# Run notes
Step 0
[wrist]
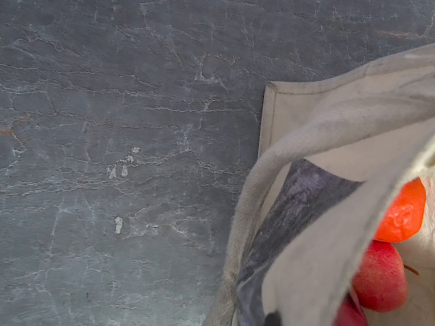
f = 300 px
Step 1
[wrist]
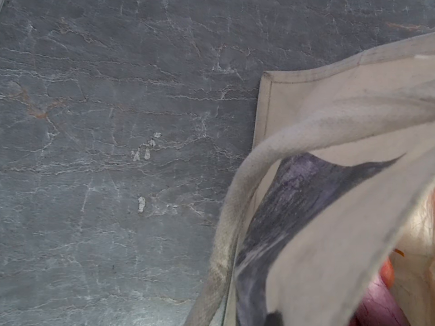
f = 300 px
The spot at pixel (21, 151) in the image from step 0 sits 32 centimetres from the camera.
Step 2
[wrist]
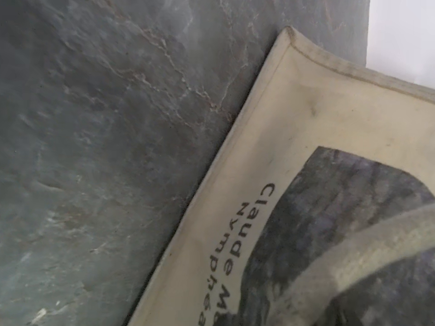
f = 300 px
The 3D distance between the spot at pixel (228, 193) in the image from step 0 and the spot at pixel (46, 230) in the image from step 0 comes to 16 centimetres.
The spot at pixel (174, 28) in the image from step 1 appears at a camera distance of 35 centimetres.
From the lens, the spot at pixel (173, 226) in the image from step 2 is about 21 centimetres away.
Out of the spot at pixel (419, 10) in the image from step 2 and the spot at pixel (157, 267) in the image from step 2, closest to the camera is the spot at pixel (157, 267) in the image from step 2.
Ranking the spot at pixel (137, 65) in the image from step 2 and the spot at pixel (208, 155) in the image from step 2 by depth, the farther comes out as the spot at pixel (208, 155) in the image from step 2.
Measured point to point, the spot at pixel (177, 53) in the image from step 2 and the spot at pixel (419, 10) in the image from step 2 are 52 centimetres apart.
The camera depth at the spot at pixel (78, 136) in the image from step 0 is 32 centimetres.
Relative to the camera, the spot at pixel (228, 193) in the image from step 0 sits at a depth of 32 centimetres.
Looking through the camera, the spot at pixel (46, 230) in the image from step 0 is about 31 centimetres away.
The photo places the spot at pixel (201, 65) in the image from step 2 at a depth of 18 centimetres.
